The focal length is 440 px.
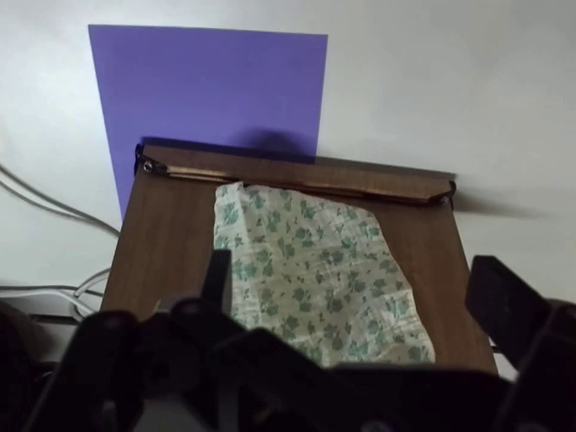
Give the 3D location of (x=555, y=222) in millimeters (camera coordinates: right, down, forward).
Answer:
(388, 10, 657)

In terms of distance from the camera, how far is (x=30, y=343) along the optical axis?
2.393 ft

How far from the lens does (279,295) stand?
437mm

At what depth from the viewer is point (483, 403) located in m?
0.087

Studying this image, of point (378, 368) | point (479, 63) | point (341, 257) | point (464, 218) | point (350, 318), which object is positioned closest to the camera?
point (378, 368)

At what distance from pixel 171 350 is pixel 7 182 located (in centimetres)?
56.6

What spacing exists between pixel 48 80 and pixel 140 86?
105 millimetres

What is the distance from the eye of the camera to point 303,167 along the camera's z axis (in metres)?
0.552

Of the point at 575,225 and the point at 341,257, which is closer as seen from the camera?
the point at 341,257

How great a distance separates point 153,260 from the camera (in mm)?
456

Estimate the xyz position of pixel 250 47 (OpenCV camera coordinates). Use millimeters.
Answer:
(-42, -188, 492)

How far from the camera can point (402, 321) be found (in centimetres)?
44.9

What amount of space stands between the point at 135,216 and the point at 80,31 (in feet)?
0.687

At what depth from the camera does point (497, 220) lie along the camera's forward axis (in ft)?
2.123

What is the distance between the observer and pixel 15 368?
67.4cm

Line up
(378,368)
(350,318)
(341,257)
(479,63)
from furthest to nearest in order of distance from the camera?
(479,63) > (341,257) > (350,318) > (378,368)

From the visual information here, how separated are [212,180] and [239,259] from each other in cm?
13.0

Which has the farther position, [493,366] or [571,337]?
[493,366]

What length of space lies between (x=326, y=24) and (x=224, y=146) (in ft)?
0.610

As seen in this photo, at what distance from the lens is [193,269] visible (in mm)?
457

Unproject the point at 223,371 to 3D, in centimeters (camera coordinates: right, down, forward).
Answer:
(-1.4, 3.3, 9.3)

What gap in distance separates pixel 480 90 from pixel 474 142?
0.223 feet

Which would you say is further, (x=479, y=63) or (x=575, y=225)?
(x=575, y=225)
